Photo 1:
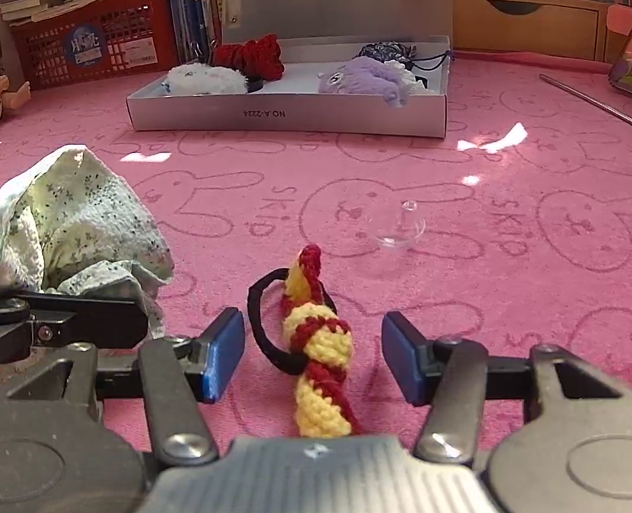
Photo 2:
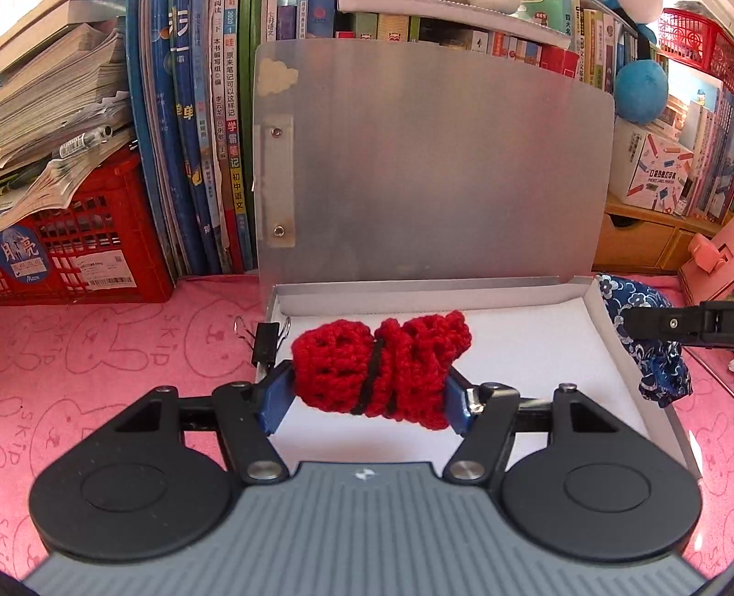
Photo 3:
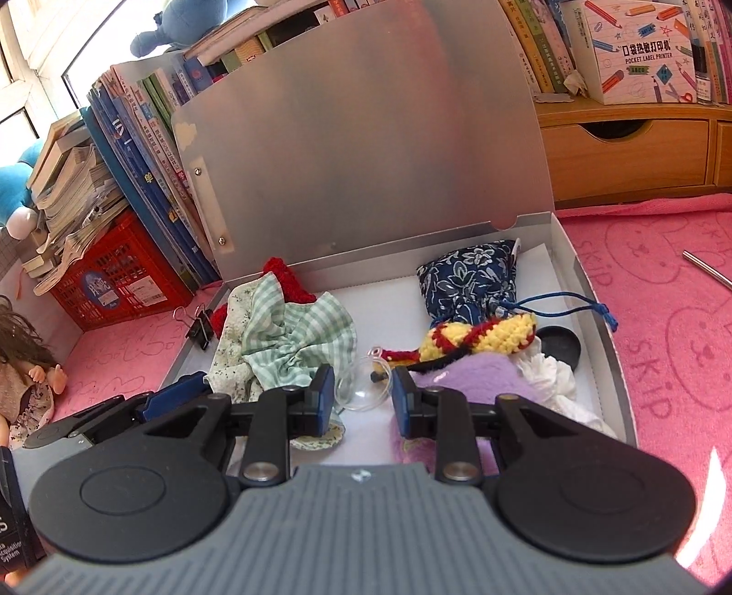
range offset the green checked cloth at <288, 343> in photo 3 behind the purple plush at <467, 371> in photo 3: 2.1 inches.
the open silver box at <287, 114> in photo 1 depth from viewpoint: 13.5 inches.
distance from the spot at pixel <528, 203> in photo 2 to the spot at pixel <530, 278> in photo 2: 2.6 inches.
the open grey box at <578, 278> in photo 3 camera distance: 6.6 inches.
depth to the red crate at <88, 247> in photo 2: 9.1 inches.
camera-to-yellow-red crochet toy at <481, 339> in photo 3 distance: 6.2 inches.
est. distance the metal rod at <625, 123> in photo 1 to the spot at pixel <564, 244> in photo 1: 8.7 inches.
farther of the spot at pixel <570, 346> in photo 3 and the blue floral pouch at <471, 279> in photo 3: The blue floral pouch at <471, 279> in photo 3.
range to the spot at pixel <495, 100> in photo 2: 8.9 inches.
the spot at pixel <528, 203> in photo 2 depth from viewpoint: 10.4 inches.
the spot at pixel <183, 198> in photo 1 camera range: 11.3 inches.
